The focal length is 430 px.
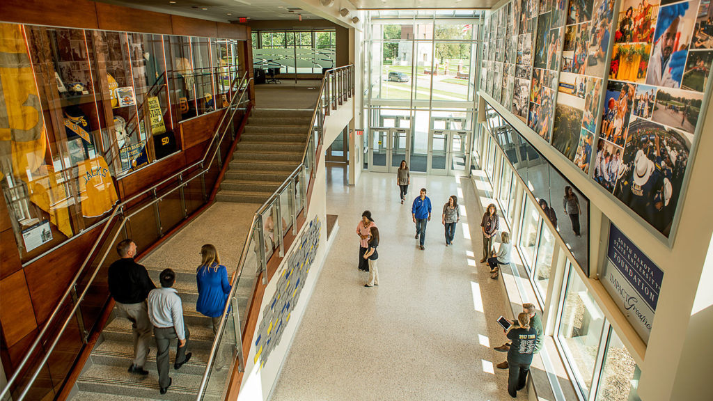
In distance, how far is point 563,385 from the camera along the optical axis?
5.72 meters

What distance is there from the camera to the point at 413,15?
1656 centimetres

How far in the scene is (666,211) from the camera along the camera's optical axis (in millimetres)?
2842

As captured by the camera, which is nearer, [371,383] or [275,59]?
[371,383]

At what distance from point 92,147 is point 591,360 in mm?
6936

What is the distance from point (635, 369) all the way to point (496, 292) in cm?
457

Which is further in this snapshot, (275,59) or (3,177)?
(275,59)

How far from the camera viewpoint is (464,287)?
8883mm

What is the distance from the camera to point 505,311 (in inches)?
315

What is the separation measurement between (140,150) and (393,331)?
16.7 ft

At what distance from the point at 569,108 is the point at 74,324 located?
242 inches

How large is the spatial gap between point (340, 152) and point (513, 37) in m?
11.3

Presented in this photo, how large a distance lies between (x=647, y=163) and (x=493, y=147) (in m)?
12.0

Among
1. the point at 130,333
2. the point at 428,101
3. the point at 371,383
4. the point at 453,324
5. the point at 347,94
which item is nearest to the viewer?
the point at 130,333

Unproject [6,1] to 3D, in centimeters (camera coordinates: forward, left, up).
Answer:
(418, 341, 194)

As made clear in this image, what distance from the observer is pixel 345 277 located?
9281 millimetres

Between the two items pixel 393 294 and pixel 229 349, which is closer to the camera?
pixel 229 349

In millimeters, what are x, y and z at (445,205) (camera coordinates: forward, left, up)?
(10531, -2194, -128)

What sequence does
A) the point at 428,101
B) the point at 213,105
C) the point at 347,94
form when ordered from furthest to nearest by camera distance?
the point at 428,101 > the point at 347,94 > the point at 213,105

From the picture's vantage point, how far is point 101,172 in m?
5.68

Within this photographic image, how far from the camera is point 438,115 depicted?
17.6 m

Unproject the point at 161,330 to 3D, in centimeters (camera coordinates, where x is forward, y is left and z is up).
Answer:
(448, 204, -135)

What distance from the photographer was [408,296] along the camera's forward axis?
338 inches
